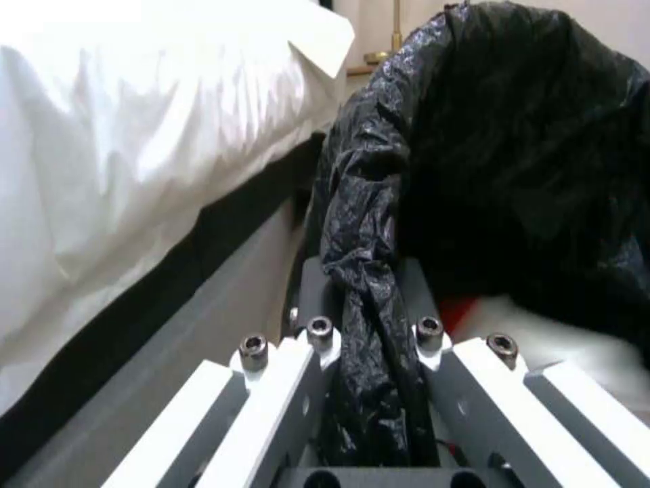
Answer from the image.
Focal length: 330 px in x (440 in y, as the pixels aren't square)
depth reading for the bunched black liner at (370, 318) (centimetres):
9.5
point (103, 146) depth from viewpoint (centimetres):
33.6
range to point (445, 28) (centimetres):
12.9
